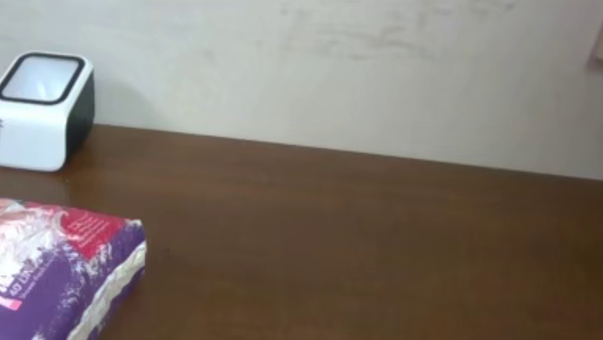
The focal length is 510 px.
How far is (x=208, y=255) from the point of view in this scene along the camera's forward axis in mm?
407

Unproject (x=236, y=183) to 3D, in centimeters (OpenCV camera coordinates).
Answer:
(-6.8, 1.4, 52.9)

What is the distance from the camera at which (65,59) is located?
53.5cm

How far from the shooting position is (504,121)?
2.075ft

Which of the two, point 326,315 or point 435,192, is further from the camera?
point 435,192

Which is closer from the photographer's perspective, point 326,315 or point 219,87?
point 326,315

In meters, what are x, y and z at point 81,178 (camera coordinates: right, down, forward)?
(-0.221, 0.008, 0.490)

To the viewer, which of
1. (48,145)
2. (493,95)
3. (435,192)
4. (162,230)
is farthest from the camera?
(493,95)

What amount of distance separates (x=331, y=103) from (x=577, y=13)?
0.269m

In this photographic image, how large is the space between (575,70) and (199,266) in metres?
0.474

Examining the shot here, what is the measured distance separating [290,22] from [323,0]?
4.2 centimetres

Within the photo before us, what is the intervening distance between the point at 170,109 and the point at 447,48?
325 millimetres

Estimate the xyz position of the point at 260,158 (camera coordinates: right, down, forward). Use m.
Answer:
(-0.049, -0.013, 0.590)

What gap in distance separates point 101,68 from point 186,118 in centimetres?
11.6

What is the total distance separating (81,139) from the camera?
54.1cm

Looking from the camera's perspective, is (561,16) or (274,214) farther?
(561,16)

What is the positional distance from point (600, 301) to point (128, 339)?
1.212 ft

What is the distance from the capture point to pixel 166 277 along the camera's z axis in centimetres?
37.4

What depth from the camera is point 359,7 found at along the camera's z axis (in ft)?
1.868

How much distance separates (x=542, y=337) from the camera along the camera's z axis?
15.04 inches

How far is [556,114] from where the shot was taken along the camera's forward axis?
0.629 metres

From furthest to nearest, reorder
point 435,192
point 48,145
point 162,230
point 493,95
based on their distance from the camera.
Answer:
point 493,95, point 435,192, point 48,145, point 162,230

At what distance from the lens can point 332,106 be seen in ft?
2.026
